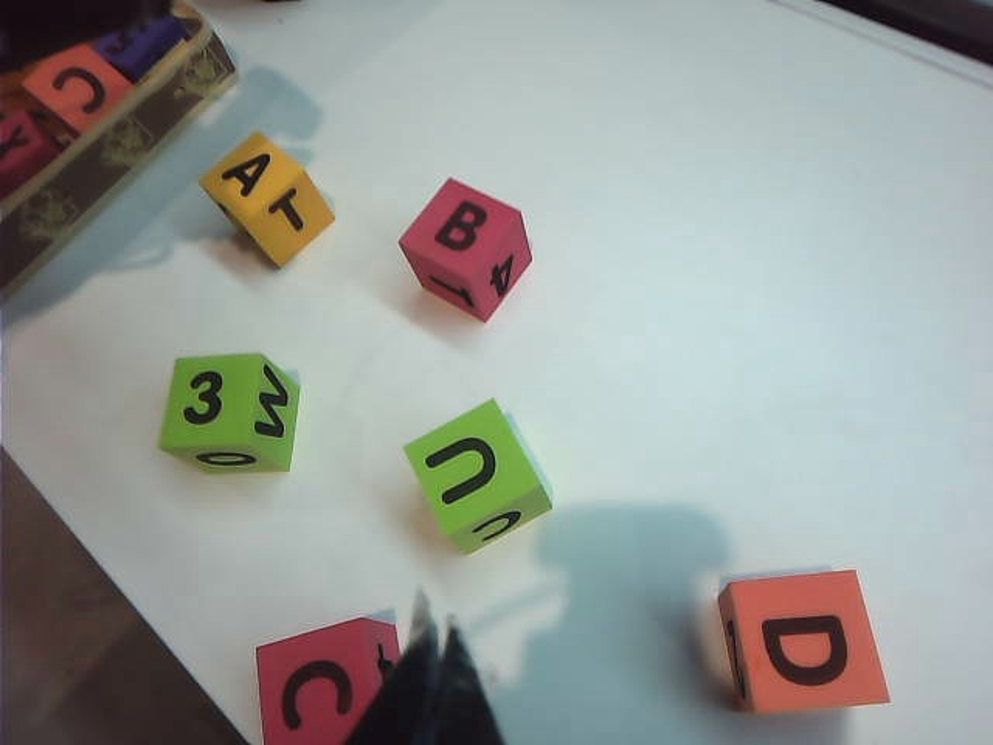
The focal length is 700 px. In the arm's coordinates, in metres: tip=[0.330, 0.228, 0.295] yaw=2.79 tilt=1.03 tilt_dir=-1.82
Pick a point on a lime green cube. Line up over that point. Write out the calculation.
Lime green cube: pixel (228, 419)
Going straight down, the gripper lands at: (578, 706)
Gap right in the image ~ -0.174 m
Gap up in the image ~ 0.130 m
Image right, in the arm's axes = (cos(yaw), sin(yaw)) = (cos(2.79), sin(2.79)) = (-0.939, 0.344)
Image up, in the arm's axes = (-sin(yaw), cos(yaw)) = (-0.344, -0.939)
Move = gap right * image right + gap up * image up = -0.174 * (-0.939, 0.344) + 0.130 * (-0.344, -0.939) = (0.119, -0.182) m
New position = tip + move = (0.330, 0.228) + (0.119, -0.182) = (0.449, 0.046) m
Length of the move = sqrt(0.119**2 + (-0.182)**2) = 0.217 m
Lined up already (within 0.02 m)? 0.217 >= 0.02, so no
